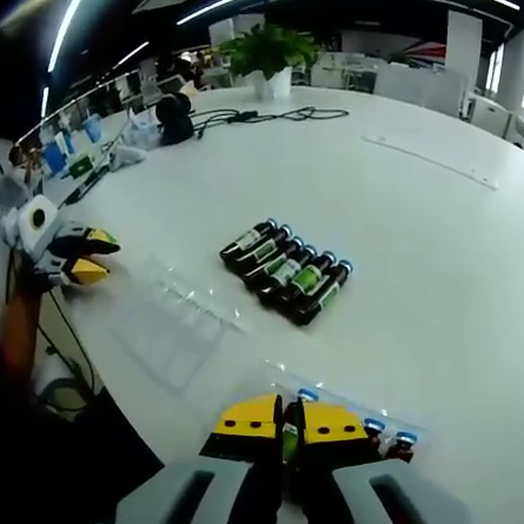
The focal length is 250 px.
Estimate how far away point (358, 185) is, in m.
0.329
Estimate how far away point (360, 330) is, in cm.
19.6
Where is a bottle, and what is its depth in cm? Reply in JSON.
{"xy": [325, 291], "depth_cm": 20.2}
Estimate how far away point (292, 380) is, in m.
0.173
